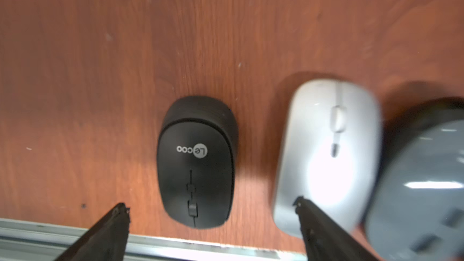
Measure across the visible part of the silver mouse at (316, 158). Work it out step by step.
True span: about 6.1 cm
Edges: (281, 153), (377, 168)
Apparent span = sqrt((377 - 281)^2 + (168 - 153)^2) = 97 px
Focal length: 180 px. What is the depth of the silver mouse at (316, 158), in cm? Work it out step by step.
Distance = focal length * true span / apparent span = 180 * 6.1 / 97 = 11.3 cm
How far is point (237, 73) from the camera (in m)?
0.140
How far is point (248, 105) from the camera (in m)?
0.141
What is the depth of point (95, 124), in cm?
16.3
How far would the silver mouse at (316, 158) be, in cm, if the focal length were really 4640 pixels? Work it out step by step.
Distance = focal length * true span / apparent span = 4640 * 6.1 / 97 = 291.8 cm
